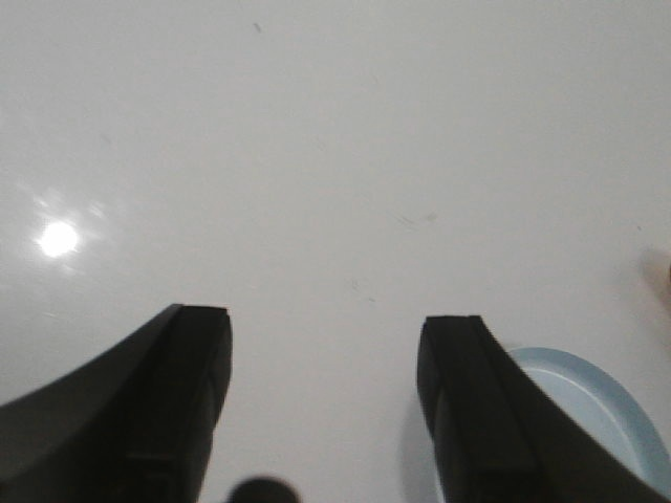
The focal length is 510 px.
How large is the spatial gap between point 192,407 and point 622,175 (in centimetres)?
50.9

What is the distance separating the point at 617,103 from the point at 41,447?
584 millimetres

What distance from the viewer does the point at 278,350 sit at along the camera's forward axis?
35.6cm

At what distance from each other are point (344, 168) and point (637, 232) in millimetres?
276

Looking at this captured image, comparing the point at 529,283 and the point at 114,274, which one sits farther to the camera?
the point at 529,283

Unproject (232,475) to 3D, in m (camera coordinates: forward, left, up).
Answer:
(0.322, 0.065, -0.154)

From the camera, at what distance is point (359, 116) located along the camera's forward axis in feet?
1.463

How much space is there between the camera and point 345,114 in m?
0.443

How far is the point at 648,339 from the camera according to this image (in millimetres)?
431

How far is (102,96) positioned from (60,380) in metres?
0.364

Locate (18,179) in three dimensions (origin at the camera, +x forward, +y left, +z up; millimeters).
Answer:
(358, 220, 34)

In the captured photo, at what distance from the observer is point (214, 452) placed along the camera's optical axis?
1.064 feet

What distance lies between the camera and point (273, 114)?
42.6 centimetres

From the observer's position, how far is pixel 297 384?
1.152 feet

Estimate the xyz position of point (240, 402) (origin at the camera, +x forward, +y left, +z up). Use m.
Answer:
(0.338, 0.063, -0.114)

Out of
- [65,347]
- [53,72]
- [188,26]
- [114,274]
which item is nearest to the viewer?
[65,347]

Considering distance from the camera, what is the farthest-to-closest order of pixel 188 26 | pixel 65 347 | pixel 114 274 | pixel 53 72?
pixel 188 26 → pixel 53 72 → pixel 114 274 → pixel 65 347

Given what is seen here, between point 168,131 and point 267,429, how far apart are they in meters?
0.231

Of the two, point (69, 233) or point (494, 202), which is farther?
point (494, 202)

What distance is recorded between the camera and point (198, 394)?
87 mm

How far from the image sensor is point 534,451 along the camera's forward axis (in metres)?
0.074

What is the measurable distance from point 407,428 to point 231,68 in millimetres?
314

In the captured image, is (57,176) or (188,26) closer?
(57,176)
